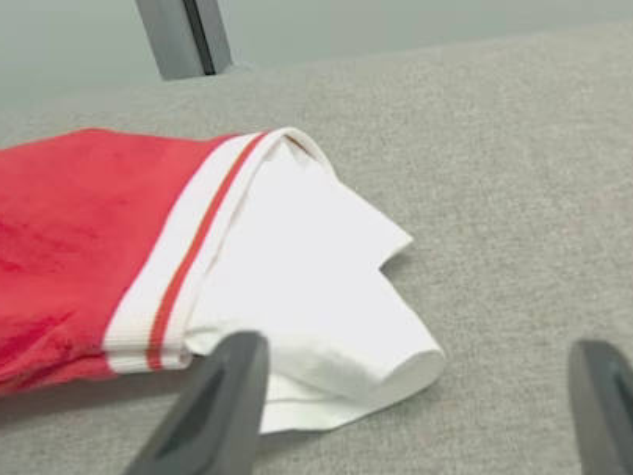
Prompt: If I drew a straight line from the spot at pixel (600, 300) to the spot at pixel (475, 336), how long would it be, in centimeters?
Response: 3.8 centimeters

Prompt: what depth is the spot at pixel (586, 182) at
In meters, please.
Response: 0.256 meters

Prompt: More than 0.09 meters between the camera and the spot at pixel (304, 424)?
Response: yes

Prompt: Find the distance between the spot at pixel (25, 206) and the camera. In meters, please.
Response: 0.228 meters

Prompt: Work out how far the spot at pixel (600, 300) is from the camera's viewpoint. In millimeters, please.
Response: 207 millimeters

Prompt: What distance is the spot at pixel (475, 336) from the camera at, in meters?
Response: 0.203 meters

